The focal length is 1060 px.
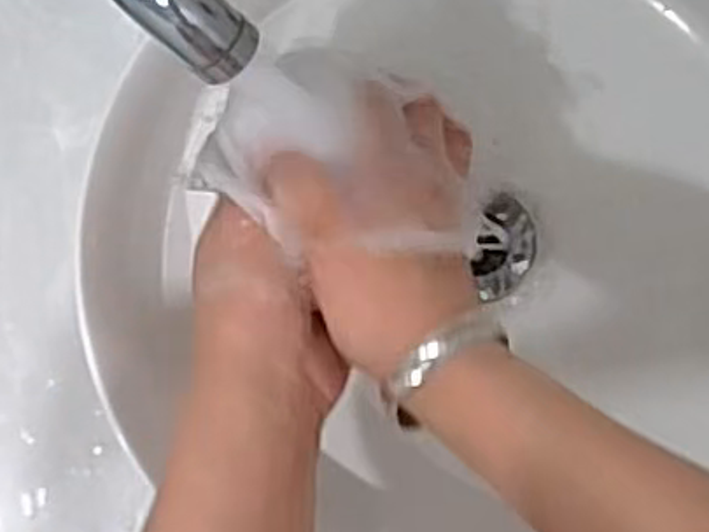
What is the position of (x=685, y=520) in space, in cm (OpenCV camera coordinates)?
(10.4, 8.0, 33.9)

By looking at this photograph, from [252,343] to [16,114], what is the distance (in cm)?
28.1

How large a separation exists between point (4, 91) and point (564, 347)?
0.34m

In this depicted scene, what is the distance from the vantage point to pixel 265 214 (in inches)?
16.35

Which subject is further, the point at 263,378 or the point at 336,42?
the point at 336,42

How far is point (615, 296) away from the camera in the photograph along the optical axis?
557 millimetres

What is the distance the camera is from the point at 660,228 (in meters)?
0.55

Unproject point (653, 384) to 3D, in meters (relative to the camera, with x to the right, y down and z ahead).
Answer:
(0.156, 0.061, 0.552)

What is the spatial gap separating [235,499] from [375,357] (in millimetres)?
69

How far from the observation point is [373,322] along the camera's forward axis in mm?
392

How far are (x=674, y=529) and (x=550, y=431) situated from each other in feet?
0.17

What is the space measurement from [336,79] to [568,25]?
0.582 feet

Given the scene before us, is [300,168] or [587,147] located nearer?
[300,168]

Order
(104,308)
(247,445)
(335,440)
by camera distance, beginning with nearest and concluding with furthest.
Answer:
(247,445) → (104,308) → (335,440)

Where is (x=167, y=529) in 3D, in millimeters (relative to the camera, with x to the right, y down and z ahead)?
(-62, 87, 375)

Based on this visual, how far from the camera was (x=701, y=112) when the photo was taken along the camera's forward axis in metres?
0.53

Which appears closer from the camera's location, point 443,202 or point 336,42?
point 443,202

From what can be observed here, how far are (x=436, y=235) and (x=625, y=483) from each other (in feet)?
0.37

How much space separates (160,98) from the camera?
20.69 inches

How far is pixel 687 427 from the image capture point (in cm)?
54.7

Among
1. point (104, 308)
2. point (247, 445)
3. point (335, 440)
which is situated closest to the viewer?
point (247, 445)

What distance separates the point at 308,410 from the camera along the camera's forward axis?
411mm

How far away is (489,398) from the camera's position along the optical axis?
1.236 feet
